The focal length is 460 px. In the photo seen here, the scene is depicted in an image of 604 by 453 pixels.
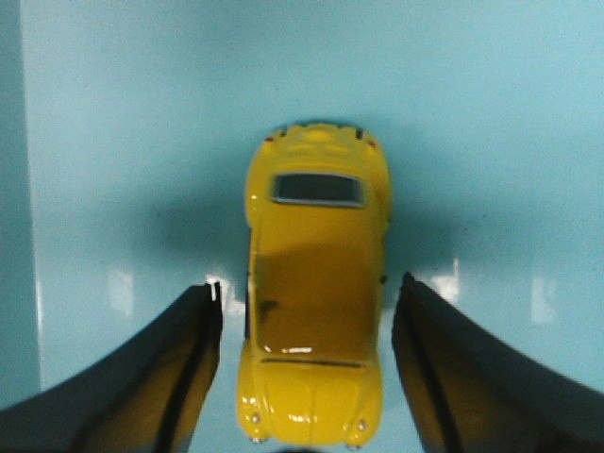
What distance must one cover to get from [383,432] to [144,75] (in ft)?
0.501

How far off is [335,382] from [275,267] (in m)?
0.033

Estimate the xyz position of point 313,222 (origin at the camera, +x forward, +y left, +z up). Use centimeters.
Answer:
(12.6, -0.3, -0.5)

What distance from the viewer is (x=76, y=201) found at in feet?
0.530

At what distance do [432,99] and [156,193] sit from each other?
100 millimetres

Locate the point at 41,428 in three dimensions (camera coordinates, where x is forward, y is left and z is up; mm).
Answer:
(61, 34, -29)

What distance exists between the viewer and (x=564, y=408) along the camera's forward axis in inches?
2.52

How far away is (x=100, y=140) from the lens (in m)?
0.159

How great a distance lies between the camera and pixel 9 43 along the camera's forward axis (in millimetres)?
152

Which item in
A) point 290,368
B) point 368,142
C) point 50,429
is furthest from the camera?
point 368,142

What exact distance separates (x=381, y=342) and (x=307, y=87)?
0.093 m

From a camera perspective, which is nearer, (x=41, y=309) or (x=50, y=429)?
(x=50, y=429)

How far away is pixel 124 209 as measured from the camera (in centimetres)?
16.2

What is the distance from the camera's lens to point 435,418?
0.319 feet

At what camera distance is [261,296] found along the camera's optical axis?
12.2cm

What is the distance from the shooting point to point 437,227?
0.532 feet

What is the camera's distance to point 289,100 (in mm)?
158

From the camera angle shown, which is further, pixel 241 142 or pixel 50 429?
pixel 241 142

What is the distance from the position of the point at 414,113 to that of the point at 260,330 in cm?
8.9

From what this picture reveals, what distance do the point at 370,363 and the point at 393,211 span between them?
5.9 centimetres

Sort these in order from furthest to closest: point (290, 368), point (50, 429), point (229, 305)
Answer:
point (229, 305) → point (290, 368) → point (50, 429)

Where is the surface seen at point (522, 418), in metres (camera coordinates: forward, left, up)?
(0.064, -0.030, -0.029)

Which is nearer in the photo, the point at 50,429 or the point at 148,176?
the point at 50,429
